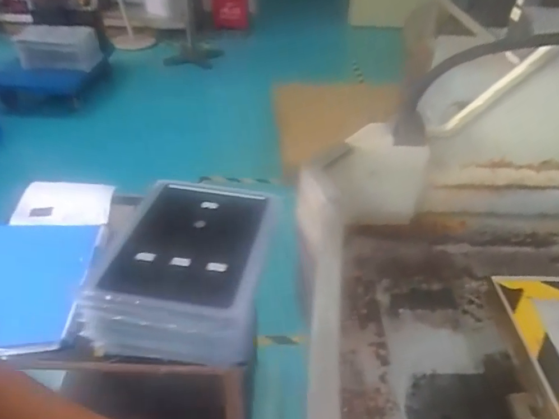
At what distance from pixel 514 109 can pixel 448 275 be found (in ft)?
1.30

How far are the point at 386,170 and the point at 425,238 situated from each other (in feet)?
0.99

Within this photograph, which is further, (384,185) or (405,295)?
(405,295)

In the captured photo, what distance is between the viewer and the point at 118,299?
0.66 m

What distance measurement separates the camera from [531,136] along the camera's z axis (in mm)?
848

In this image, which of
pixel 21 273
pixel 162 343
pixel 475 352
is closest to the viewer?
pixel 162 343

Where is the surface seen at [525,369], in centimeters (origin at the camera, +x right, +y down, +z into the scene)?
(36.2, 23.5, 63.1)

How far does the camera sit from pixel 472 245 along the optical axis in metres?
1.05

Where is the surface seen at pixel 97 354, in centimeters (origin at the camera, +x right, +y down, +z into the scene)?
(-31.2, 24.9, 76.9)

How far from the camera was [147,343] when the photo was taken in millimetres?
721

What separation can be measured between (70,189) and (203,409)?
25.53 inches

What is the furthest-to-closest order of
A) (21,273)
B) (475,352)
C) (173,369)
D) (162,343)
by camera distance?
(21,273) → (475,352) → (173,369) → (162,343)

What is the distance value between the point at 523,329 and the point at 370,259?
0.39m

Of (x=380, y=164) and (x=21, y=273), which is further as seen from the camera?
(x=21, y=273)

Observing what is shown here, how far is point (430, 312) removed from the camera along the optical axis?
0.95 metres

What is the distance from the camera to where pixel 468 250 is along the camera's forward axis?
1.05 metres

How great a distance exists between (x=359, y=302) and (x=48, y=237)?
689mm

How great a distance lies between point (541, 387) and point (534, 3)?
7.102 feet

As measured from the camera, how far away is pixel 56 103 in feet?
8.49

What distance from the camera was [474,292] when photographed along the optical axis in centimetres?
98.8

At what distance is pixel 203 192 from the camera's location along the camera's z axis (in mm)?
899

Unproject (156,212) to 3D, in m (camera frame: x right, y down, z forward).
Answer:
(-0.249, 0.006, 0.900)

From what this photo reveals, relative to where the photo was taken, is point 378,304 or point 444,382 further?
point 378,304
